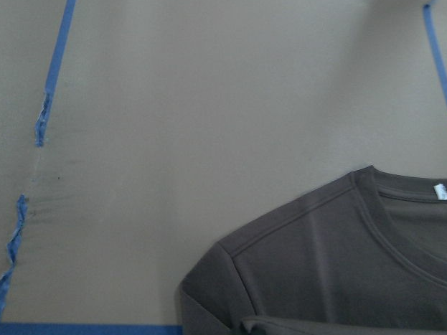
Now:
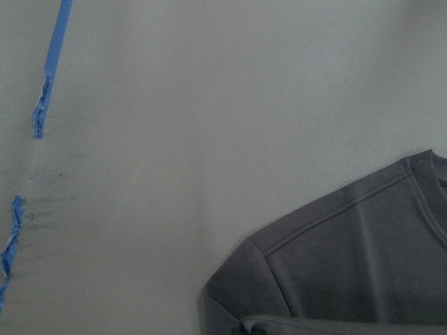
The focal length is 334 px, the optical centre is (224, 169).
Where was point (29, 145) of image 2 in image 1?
[31, 152]
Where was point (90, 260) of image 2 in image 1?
[83, 249]
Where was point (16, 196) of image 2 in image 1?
[21, 196]
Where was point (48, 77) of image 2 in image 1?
[48, 93]
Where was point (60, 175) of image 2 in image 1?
[58, 178]
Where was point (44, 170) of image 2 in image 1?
[44, 173]
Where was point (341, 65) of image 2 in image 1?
[299, 85]
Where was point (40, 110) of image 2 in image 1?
[41, 123]
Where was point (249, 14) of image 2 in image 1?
[222, 40]
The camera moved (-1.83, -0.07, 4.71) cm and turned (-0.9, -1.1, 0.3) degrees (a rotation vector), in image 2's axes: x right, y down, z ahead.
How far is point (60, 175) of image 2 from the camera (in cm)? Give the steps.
Same point in image 1: (58, 178)
Lens distortion: small
With the camera's turn undone = (58, 178) rotated by (0.9, 1.1, -0.3) degrees = (66, 174)
Shift in x = 66 - 60 = 6 px, too small to triangulate
Estimated depth ≈ 24.2 cm
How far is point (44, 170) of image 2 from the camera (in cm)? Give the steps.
Same point in image 1: (44, 173)
Lens distortion: small
With the camera's turn undone = (44, 173) rotated by (0.9, 1.1, -0.3) degrees = (52, 169)
Shift in x = 52 - 44 = 8 px, too small to triangulate
Estimated depth ≈ 24.3 cm
